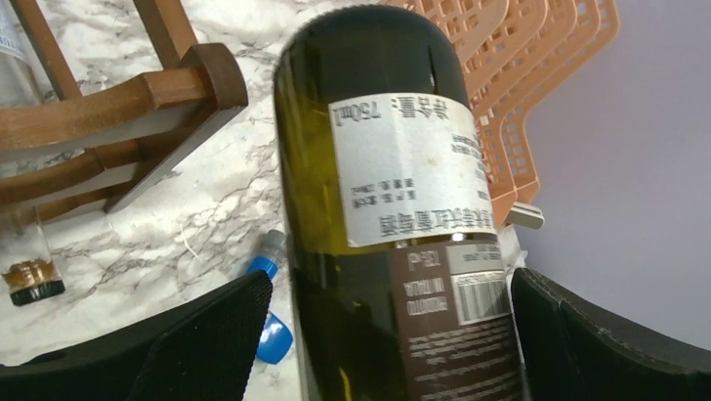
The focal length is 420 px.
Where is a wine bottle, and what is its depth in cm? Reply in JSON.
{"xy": [410, 366], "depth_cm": 10.8}
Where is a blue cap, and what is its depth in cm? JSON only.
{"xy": [275, 336], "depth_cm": 43.5}
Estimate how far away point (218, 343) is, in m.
0.11
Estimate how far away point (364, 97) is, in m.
0.12
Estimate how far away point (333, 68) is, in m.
0.13
